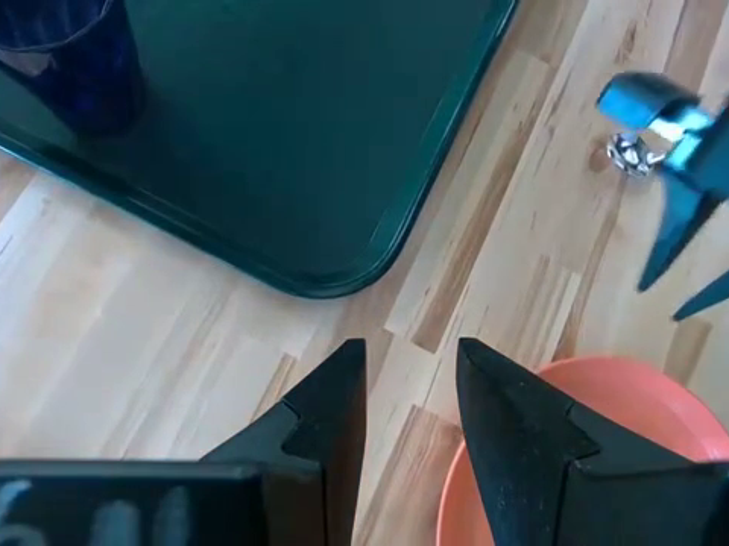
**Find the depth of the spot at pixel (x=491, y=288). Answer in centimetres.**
Somewhere near 39.0 centimetres.

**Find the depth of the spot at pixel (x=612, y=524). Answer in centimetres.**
Somewhere near 5.0 centimetres.

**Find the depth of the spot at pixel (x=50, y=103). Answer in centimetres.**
Somewhere near 31.1 centimetres.

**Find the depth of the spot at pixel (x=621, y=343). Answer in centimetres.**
Somewhere near 40.0 centimetres.

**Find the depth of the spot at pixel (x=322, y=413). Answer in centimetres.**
Somewhere near 7.1 centimetres.

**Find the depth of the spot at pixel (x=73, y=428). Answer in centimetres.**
Somewhere near 32.0 centimetres.

